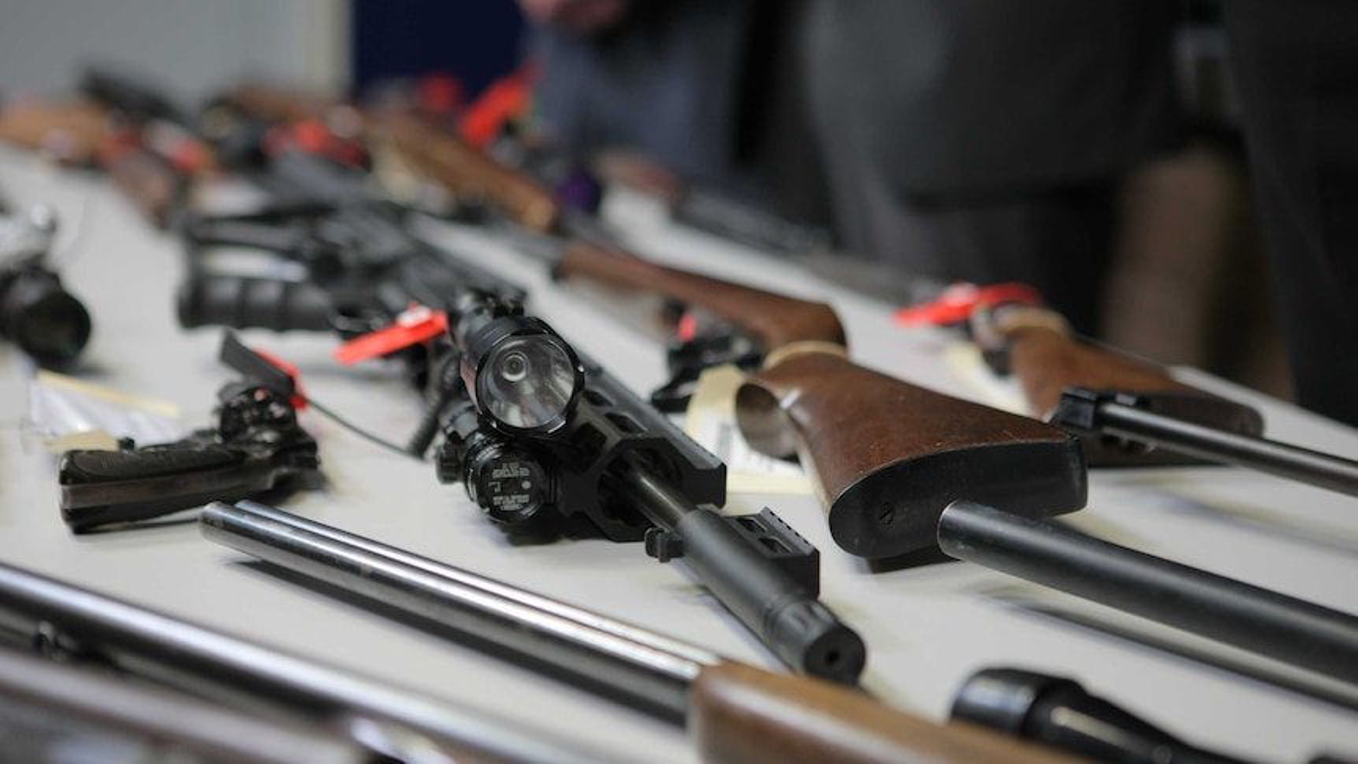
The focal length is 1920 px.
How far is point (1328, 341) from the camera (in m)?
1.225
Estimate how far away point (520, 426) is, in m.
0.872
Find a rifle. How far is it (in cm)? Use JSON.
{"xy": [812, 404], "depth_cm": 97.8}
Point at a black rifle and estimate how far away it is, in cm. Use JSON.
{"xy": [520, 407], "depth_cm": 87.2}
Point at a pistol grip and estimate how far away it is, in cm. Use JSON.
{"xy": [155, 481], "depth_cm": 90.3}
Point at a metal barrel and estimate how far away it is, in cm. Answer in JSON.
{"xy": [468, 605], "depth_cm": 79.4}
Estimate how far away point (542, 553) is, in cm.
90.3
